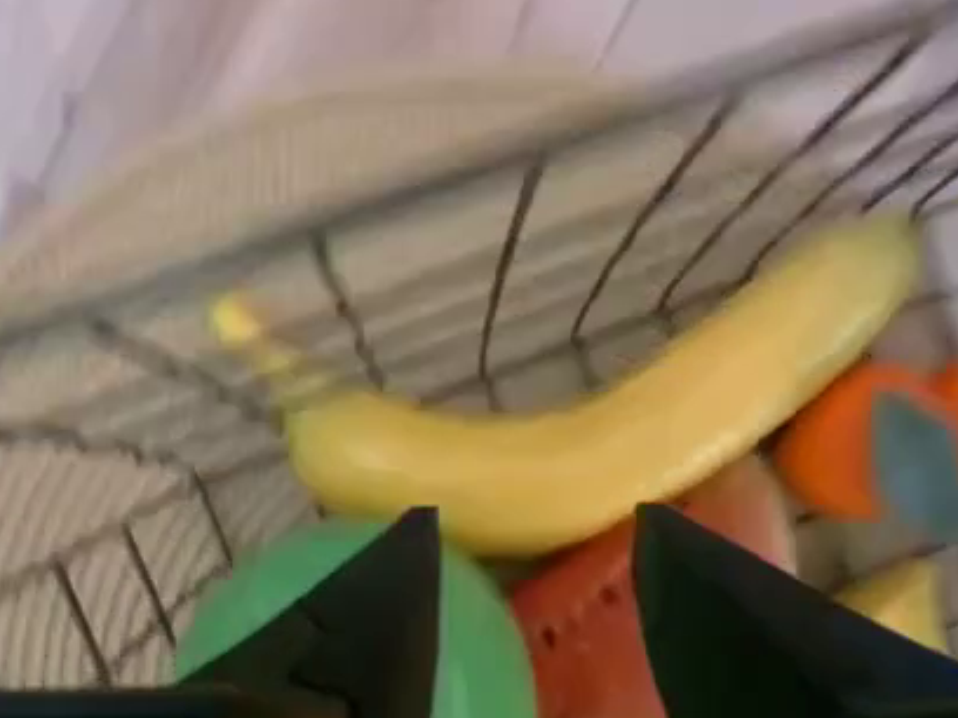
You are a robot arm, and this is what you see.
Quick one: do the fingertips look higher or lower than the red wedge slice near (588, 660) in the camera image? Higher.
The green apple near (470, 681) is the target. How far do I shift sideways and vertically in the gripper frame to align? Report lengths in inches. Left 0.4 inches, down 1.9 inches.
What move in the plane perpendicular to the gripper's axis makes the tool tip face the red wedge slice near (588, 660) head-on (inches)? Right 0.8 inches, down 2.6 inches.
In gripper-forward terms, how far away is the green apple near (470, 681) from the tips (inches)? 1.2 inches.
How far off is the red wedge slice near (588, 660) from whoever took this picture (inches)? 7.3 inches.
